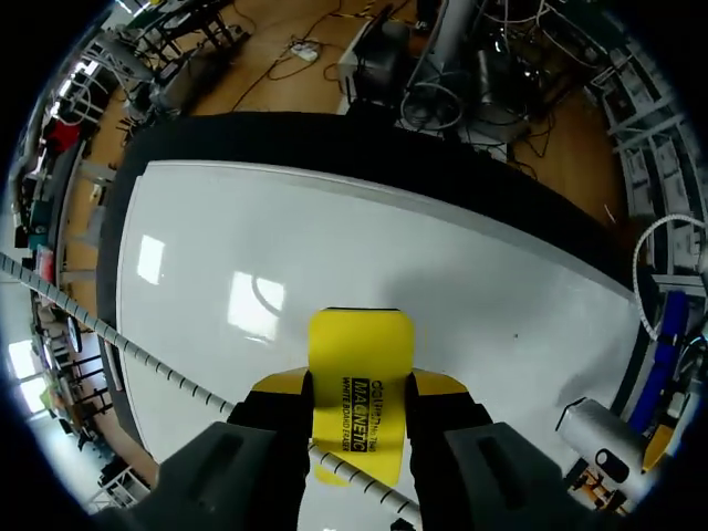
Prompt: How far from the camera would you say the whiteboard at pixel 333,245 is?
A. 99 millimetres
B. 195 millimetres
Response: B.

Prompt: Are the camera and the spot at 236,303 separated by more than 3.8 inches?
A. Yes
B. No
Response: A.

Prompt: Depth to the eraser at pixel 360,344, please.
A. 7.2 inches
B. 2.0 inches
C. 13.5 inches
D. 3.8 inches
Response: D.

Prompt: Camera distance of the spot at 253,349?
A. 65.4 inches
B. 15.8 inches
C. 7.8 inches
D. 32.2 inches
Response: C.

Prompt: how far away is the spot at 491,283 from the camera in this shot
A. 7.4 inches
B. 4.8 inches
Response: A.

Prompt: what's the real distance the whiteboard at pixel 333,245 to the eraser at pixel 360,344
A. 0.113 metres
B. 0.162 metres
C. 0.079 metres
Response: A.

